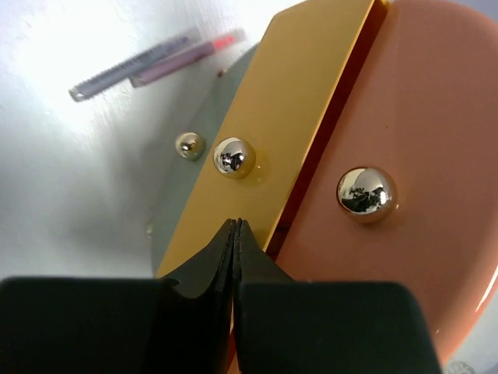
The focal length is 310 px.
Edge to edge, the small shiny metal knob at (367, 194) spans 2.2 cm.
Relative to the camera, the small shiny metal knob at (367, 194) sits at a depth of 11.3 cm.
